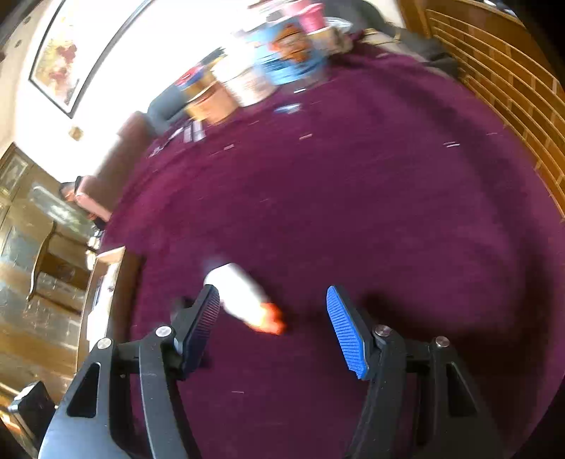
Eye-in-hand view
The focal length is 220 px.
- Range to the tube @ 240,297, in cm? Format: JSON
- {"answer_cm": 17.1}
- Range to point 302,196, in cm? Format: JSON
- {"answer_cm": 21.1}
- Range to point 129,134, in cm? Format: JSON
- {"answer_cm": 135.6}
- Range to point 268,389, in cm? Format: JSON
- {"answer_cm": 13.9}
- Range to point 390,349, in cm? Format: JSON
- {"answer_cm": 6.4}
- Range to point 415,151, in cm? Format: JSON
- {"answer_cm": 16.2}
